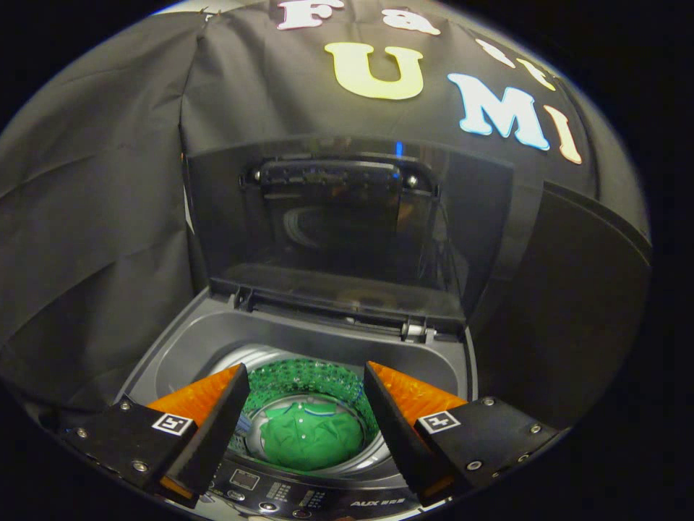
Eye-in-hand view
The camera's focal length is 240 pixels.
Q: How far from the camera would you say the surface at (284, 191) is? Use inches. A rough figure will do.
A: 9 in
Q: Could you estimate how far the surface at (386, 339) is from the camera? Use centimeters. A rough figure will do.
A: 25 cm
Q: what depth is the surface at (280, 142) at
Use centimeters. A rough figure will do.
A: 20 cm
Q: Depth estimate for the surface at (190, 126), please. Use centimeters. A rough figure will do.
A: 48 cm
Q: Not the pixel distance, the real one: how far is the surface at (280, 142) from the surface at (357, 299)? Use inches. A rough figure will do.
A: 8 in
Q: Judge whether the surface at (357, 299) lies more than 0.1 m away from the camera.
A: yes
